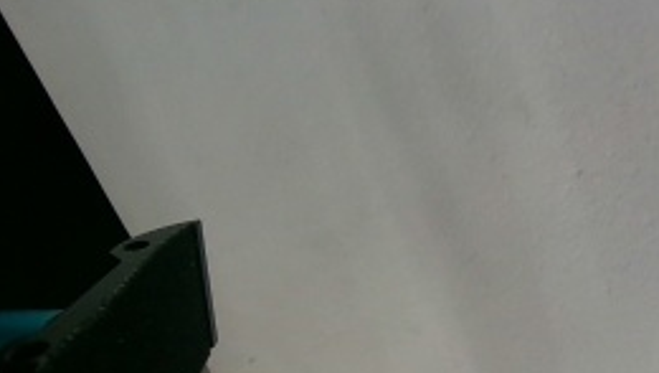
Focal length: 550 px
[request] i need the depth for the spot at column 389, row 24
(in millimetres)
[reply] about 191mm
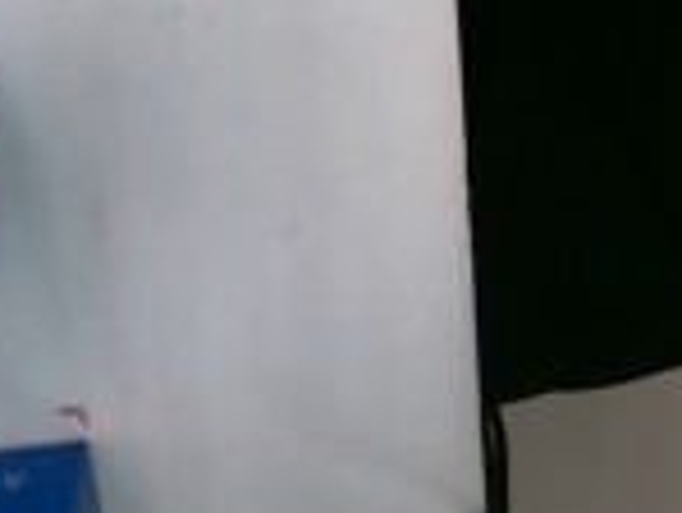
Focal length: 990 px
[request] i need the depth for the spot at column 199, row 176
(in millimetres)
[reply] about 336mm
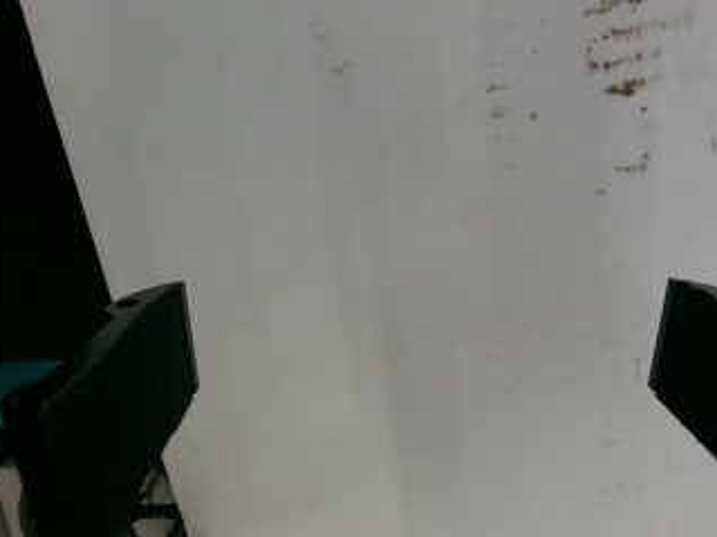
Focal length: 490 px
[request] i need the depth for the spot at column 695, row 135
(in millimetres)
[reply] about 204mm
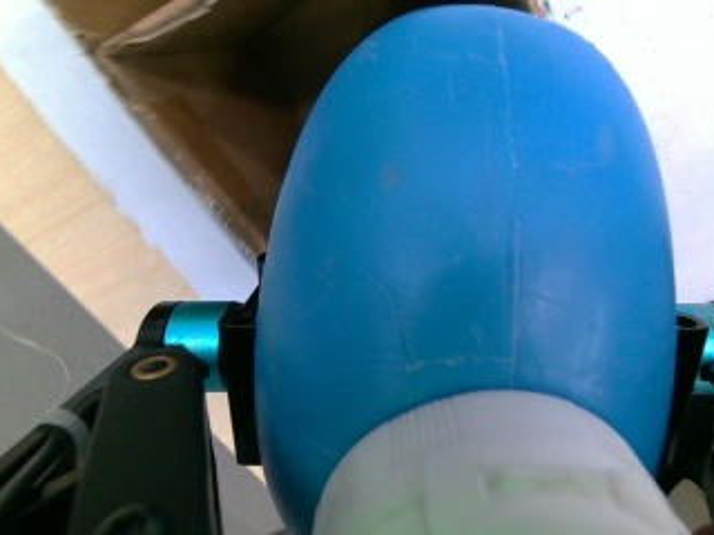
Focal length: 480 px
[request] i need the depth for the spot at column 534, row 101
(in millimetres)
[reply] about 67mm
